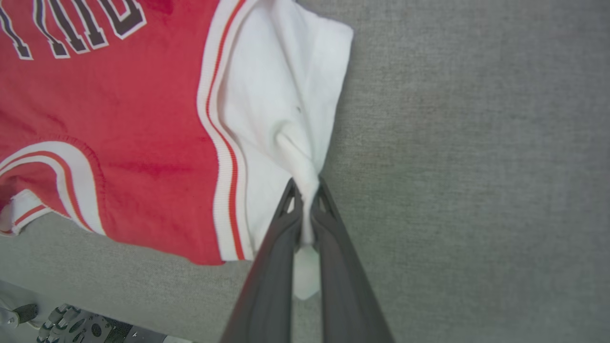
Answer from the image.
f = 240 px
* **the white sleeve seen at column 285, row 95 depth:** 10.6 cm.
* **line length the white sleeve seen at column 285, row 95 to the point at column 129, row 211:** 11.9 cm.
* **which farther the point at column 129, row 211 vs the point at column 460, row 52:** The point at column 129, row 211.
